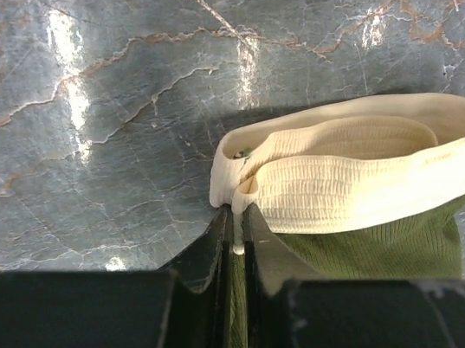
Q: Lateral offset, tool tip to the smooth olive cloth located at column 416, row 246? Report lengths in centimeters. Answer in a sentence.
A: The lateral offset of the smooth olive cloth located at column 416, row 246 from the gripper fingertips is 9.0 cm right.
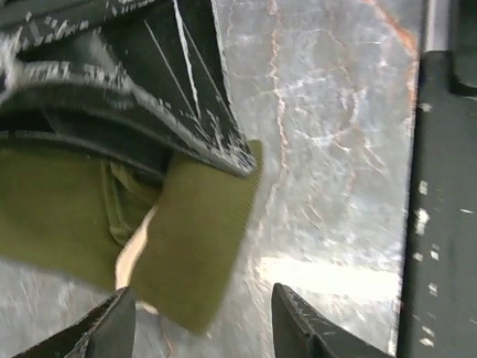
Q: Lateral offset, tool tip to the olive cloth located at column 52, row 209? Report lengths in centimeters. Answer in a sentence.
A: The lateral offset of the olive cloth located at column 52, row 209 from the gripper fingertips is 7.9 cm left.
